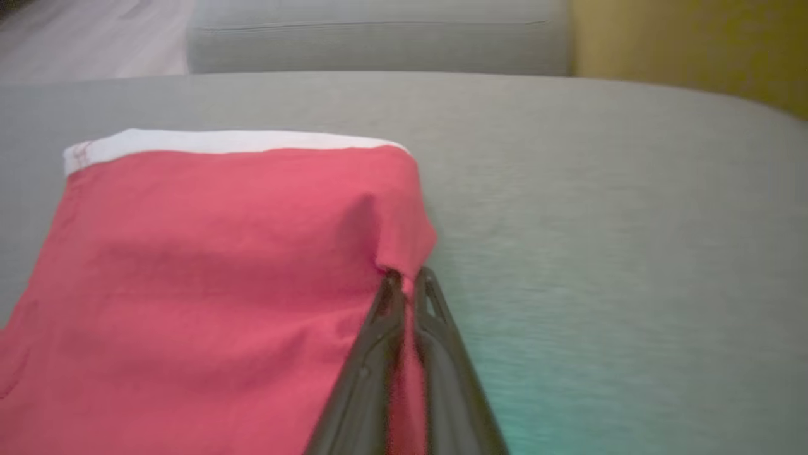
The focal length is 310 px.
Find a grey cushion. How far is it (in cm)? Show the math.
Location: (250, 35)
Edges: (188, 37), (567, 37)
Span in the image = 567 - 188 = 379 px
Actual span ≈ 53.6 cm
Depth = focal length * actual span / span in the image = 310 * 53.6 / 379 = 43.8 cm
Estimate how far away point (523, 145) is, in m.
0.216
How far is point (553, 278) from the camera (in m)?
0.160
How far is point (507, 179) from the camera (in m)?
0.199
